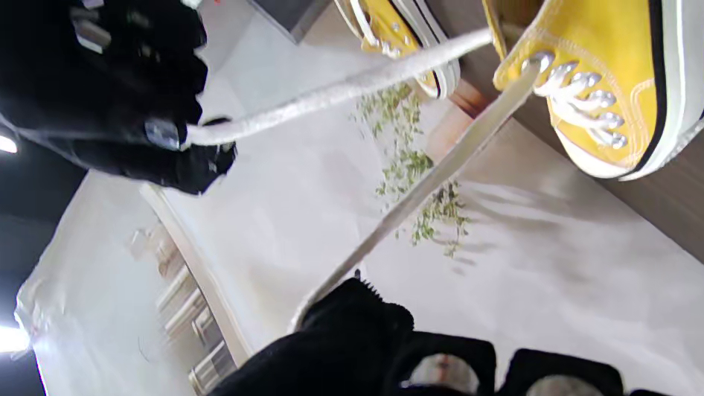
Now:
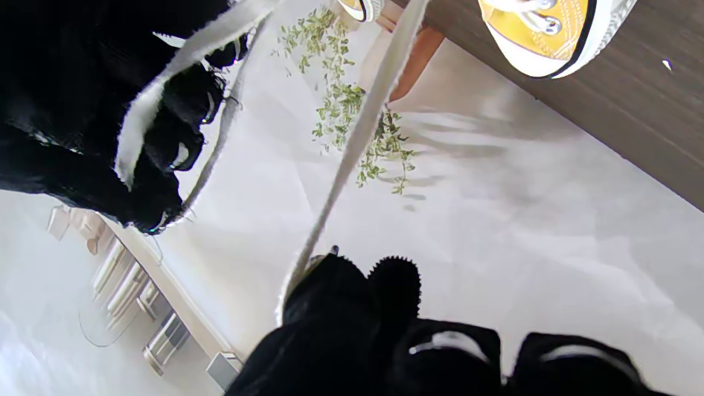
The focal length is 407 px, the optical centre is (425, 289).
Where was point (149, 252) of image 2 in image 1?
[210, 280]
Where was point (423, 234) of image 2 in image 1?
[468, 298]
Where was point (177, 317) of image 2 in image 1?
[225, 346]
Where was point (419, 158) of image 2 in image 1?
[473, 225]
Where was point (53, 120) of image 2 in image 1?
moved
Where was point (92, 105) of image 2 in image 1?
moved
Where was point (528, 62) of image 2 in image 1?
[591, 165]
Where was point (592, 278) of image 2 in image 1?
[640, 366]
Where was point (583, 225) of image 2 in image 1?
[634, 311]
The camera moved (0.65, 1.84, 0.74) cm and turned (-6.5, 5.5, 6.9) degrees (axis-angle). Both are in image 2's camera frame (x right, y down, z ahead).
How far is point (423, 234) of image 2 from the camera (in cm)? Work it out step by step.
In image 1: (468, 298)
Lens distortion: small
Corrected for the turn = (468, 298) rotated by (6.5, -5.5, -6.9) degrees = (427, 249)
Disparity in y = 249 - 234 = 15 px
Pixels from centre = 249 - 289 = -40 px
Depth = (focal length * move down - pixels from centre * move ahead) / disparity = (407 * 1.84 - (-40) * 0.74) / 15 = (748.88 - (-29.6)) / 15 = 778.48 / 15 = 51.9 cm
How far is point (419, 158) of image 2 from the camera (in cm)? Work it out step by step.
In image 1: (473, 225)
Lens distortion: small
Corrected for the turn = (473, 225) rotated by (6.5, -5.5, -6.9) degrees = (423, 174)
Disparity in y = 174 - 158 = 16 px
Pixels from centre = 174 - 289 = -115 px
Depth = (focal length * move down - pixels from centre * move ahead) / disparity = (407 * 1.84 - (-115) * 0.74) / 16 = (748.88 - (-85.1)) / 16 = 833.98 / 16 = 52.1 cm
